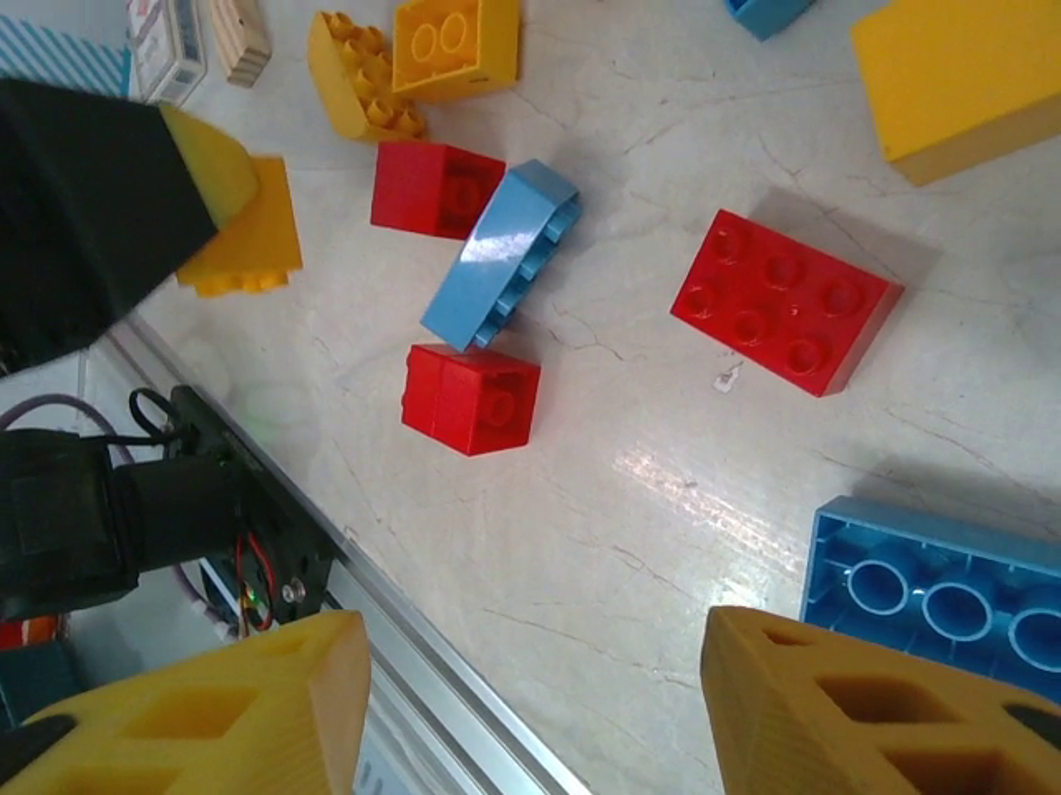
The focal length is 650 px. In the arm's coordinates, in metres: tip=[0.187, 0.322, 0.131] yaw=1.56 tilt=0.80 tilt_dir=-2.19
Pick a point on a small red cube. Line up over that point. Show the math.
Small red cube: pixel (471, 398)
Where the gripper would land: (804, 507)
Offset right in the picture ≈ -0.101 m
Offset up in the picture ≈ 0.031 m
Picture right, in the arm's axes = (cos(yaw), sin(yaw)) = (cos(1.56), sin(1.56)) = (0.011, 1.000)
Picture up, in the arm's axes = (-sin(yaw), cos(yaw)) = (-1.000, 0.011)
Move = offset right × picture right + offset up × picture up = -0.101 × (0.011, 1.000) + 0.031 × (-1.000, 0.011) = (-0.032, -0.101) m
New position = tip + move = (0.187, 0.322) + (-0.032, -0.101) = (0.155, 0.221) m
Length of the move = √((-0.032)² + (-0.101)²) = 0.106 m
Lined up already (within 0.02 m)? 0.106 ≥ 0.02, so no
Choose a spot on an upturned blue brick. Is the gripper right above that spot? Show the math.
Upturned blue brick: pixel (929, 580)
Where the gripper would land: (804, 507)
Offset right in the picture ≈ 0.033 m
Offset up in the picture ≈ -0.011 m
Picture right, in the arm's axes = (cos(yaw), sin(yaw)) = (cos(1.56), sin(1.56)) = (0.011, 1.000)
Picture up, in the arm's axes = (-sin(yaw), cos(yaw)) = (-1.000, 0.011)
Move = offset right × picture right + offset up × picture up = 0.033 × (0.011, 1.000) + (-0.011) × (-1.000, 0.011) = (0.011, 0.033) m
New position = tip + move = (0.187, 0.322) + (0.011, 0.033) = (0.198, 0.355) m
Length of the move = √(0.011² + 0.033²) = 0.035 m
Lined up (within 0.02 m)? 0.035 ≥ 0.02, so no
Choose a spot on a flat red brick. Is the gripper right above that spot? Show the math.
Flat red brick: pixel (788, 303)
Where the gripper would land: (804, 507)
Offset right in the picture ≈ 0.002 m
Offset up in the picture ≈ 0.055 m
Picture right, in the arm's axes = (cos(yaw), sin(yaw)) = (cos(1.56), sin(1.56)) = (0.011, 1.000)
Picture up, in the arm's axes = (-sin(yaw), cos(yaw)) = (-1.000, 0.011)
Move = offset right × picture right + offset up × picture up = 0.002 × (0.011, 1.000) + 0.055 × (-1.000, 0.011) = (-0.055, 0.003) m
New position = tip + move = (0.187, 0.322) + (-0.055, 0.003) = (0.132, 0.325) m
Length of the move = √((-0.055)² + 0.003²) = 0.055 m
Lined up (within 0.02 m)? 0.055 ≥ 0.02, so no
